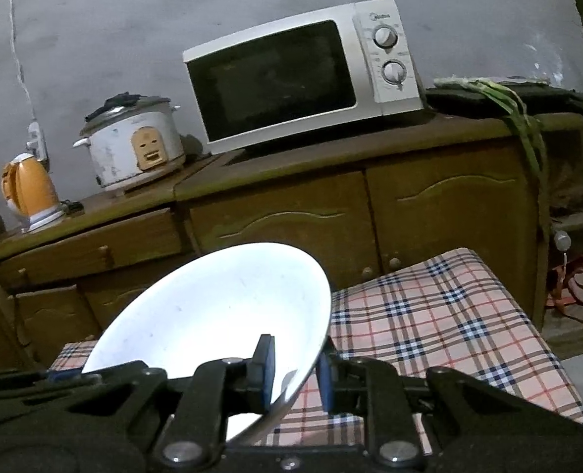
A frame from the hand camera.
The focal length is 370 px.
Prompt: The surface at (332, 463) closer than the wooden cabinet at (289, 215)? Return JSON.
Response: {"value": true}

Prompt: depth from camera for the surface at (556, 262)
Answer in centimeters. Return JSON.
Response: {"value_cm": 80.6}

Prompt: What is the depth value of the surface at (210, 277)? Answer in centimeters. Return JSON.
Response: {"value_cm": 21.4}

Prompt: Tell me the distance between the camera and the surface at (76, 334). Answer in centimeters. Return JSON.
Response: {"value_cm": 91.4}

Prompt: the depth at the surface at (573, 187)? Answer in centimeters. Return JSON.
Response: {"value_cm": 74.5}

